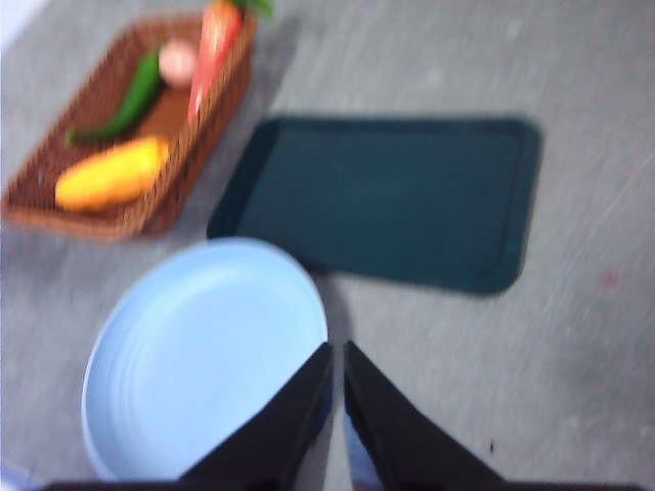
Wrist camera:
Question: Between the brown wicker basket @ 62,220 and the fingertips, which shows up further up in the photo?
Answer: the brown wicker basket @ 62,220

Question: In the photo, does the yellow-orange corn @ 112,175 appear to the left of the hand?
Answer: yes

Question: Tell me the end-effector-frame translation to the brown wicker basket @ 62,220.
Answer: left 23.6 cm, down 5.4 cm, forward 27.8 cm

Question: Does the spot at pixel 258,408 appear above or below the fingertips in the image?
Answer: below

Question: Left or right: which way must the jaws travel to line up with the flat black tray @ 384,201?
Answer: right

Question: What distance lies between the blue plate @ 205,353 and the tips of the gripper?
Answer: around 26.9 cm

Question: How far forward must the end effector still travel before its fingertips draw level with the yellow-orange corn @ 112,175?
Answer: around 32.6 cm

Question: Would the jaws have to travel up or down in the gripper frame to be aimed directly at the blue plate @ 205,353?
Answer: down

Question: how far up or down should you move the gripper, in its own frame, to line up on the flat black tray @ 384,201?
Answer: down 3.2 cm

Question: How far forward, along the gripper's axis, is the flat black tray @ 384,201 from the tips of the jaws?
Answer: around 26.1 cm

